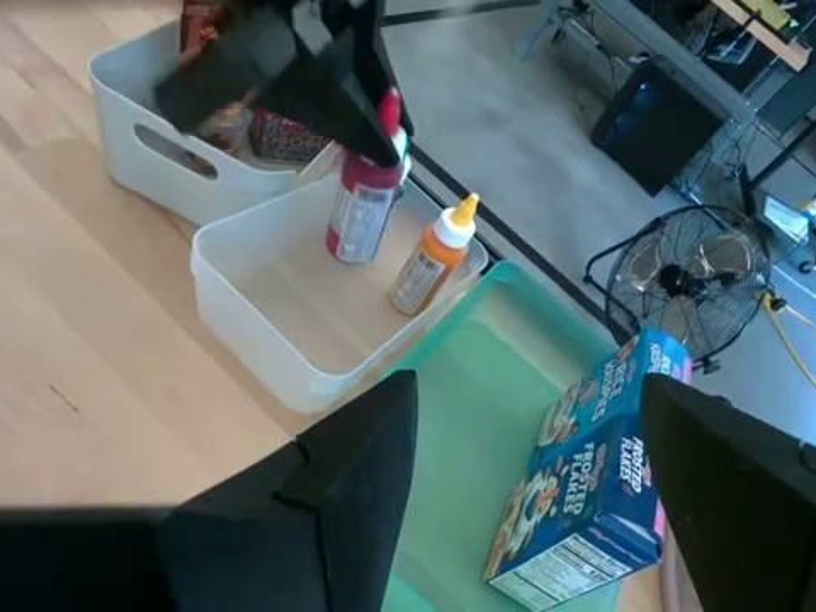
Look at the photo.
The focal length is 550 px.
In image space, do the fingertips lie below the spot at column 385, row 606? no
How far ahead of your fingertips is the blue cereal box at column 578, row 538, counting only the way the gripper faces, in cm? approx. 12.5 cm
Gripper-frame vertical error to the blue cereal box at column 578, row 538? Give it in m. 0.156 m down
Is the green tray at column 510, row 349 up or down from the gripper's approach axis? down
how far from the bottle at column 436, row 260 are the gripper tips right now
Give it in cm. approx. 30.6 cm
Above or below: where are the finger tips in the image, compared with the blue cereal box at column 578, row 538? above
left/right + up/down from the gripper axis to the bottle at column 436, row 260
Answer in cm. 4.7 cm left / 5.9 cm down
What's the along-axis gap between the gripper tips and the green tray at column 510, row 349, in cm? approx. 34.1 cm
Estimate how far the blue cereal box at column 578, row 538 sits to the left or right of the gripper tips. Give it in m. 0.038 m right
